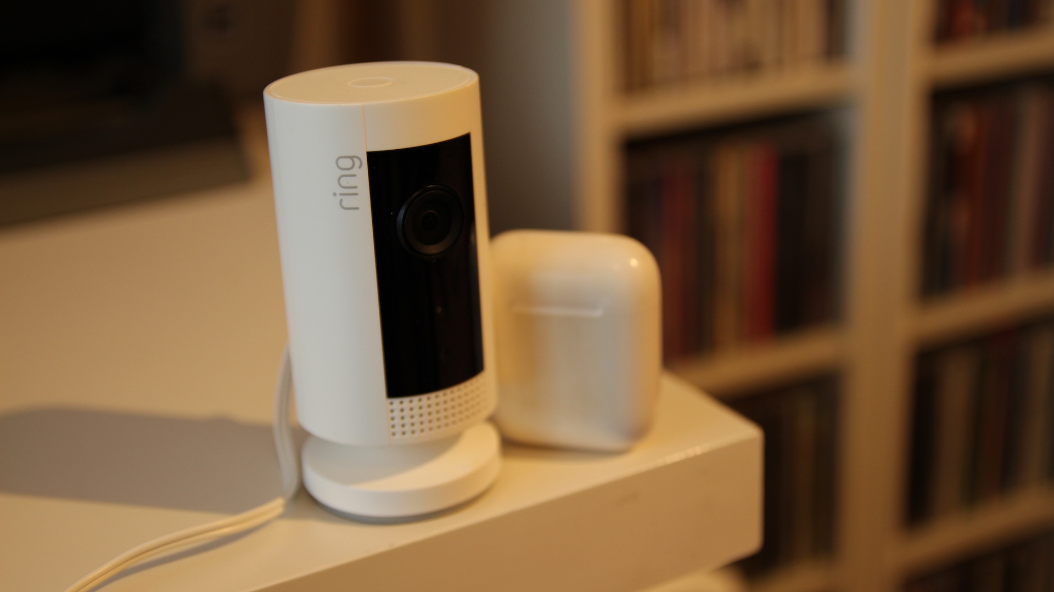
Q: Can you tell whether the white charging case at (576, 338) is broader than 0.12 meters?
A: No.
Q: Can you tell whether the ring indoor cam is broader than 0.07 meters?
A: No.
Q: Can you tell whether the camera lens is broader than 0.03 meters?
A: No.
